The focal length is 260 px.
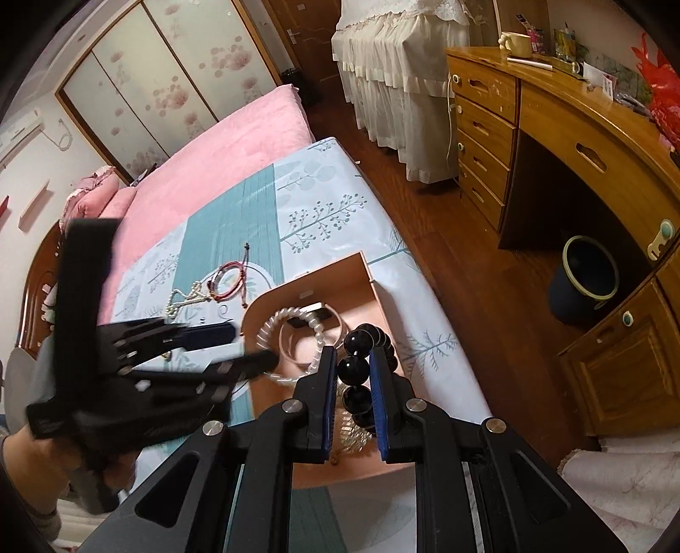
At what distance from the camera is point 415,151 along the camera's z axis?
1.028m

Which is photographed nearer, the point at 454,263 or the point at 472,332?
the point at 472,332

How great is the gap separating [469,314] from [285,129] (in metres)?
1.010

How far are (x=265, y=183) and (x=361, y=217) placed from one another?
24.1 cm

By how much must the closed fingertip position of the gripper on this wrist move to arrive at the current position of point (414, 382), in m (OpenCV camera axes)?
(0.053, 0.040, 0.082)

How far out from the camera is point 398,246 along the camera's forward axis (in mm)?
285

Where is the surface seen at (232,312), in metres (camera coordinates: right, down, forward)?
(-0.154, 0.025, 0.313)

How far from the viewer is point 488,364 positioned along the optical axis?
2.530ft

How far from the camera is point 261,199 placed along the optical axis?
418 mm

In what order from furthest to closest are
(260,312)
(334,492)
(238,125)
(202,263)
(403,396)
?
(238,125), (202,263), (260,312), (334,492), (403,396)

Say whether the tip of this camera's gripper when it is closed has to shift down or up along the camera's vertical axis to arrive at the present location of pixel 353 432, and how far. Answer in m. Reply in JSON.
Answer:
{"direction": "down", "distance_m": 0.074}

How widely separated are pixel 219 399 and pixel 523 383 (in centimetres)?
90.8

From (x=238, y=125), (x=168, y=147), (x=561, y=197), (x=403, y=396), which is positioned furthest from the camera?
(x=168, y=147)

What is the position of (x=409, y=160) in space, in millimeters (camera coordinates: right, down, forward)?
(277, -630, 1103)

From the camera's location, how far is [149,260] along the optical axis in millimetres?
486

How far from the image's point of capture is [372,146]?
1555mm

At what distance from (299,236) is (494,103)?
27.73 inches

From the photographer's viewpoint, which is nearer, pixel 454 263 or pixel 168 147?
pixel 454 263

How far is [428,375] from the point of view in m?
0.210

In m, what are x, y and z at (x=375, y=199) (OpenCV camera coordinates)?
(0.034, -0.126, 0.334)

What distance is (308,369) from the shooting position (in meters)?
0.238

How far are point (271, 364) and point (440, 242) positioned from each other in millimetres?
1014

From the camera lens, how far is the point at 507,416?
66.8 centimetres

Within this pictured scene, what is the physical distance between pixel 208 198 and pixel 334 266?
0.809 metres

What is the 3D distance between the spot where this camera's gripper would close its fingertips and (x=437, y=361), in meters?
0.115

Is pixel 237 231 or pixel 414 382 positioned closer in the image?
pixel 414 382

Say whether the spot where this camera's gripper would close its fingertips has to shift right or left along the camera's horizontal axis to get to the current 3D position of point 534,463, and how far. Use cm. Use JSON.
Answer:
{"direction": "right", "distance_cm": 5.1}
